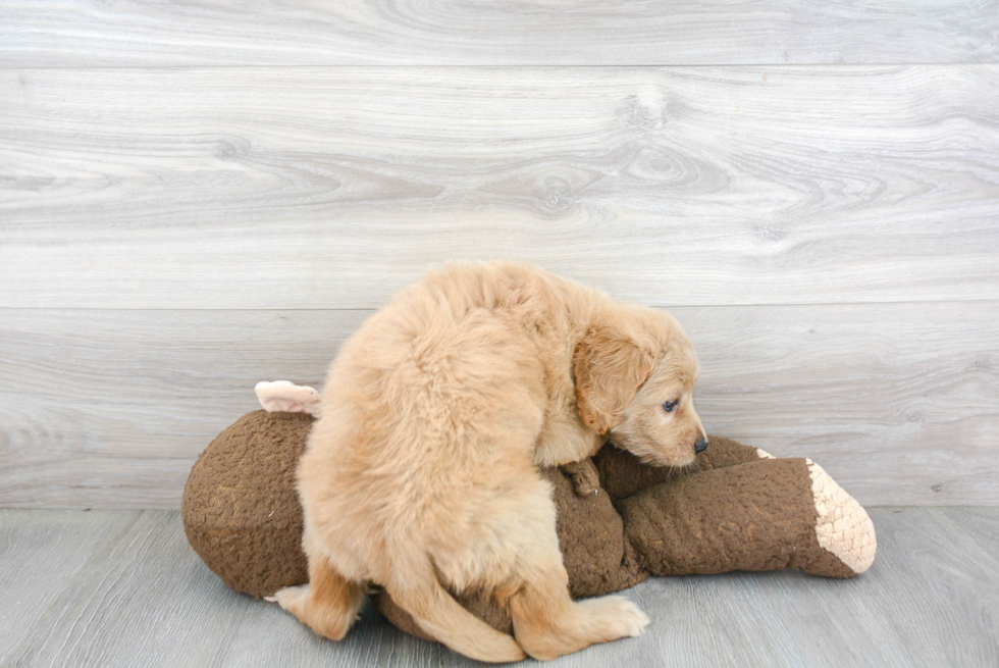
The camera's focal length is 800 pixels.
Physically, the brown plush toy is about 50 cm in length.
